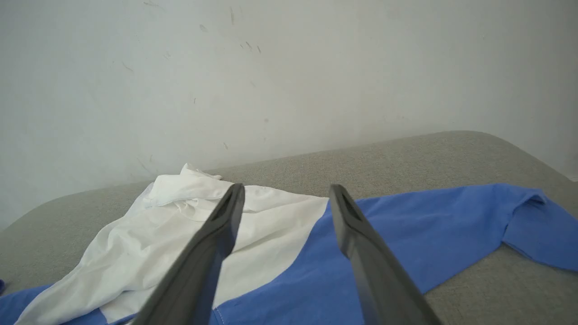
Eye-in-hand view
**Question:** Which is farther from the spot the photo was taken from, point (300, 259) or point (316, 158)? Use a full sentence.
**Answer:** When point (300, 259) and point (316, 158) are compared by camera distance, the farther is point (316, 158).

**Question:** What depth does the camera see point (300, 161) at? Use a full sentence.
**Answer:** The range from the camera to point (300, 161) is 41.6 centimetres.

**Question:** Is point (121, 179) in excess of 30 centimetres from the lens? (Y/N)
**Answer:** Y

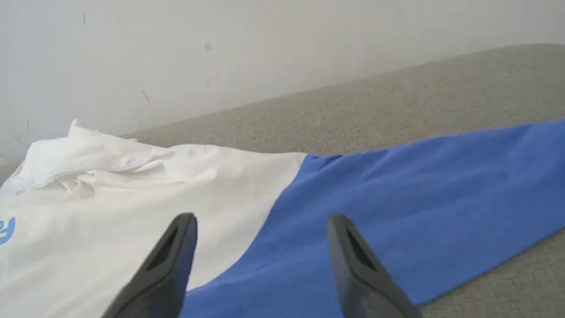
**Question:** Which is farther from the spot the photo was taken from, point (38, 121) or point (46, 168)? Use a full sentence.
**Answer:** When point (38, 121) and point (46, 168) are compared by camera distance, the farther is point (38, 121).

**Question:** What depth does the camera see point (87, 201) at? Use a full sentence.
**Answer:** The range from the camera to point (87, 201) is 27.4 centimetres.

**Question:** Is point (218, 59) in excess of 70 centimetres from the lens? (Y/N)
**Answer:** N

